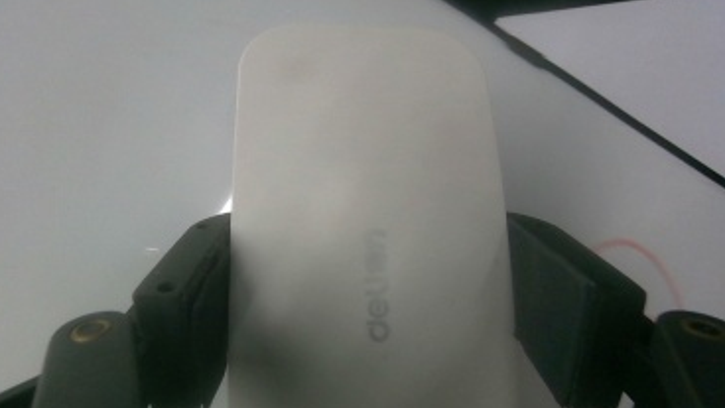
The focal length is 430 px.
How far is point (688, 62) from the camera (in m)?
0.261
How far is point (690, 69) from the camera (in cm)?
25.6
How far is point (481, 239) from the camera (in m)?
0.094
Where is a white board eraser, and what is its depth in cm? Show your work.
Position in the image: (371, 347)
Opposite edges: (233, 238), (505, 238)
Apparent span = 505 - 233 = 272 px
Real span ≈ 5.9 cm
Depth = focal length · real span / apparent span = 430 · 5.9 / 272 = 9.3 cm
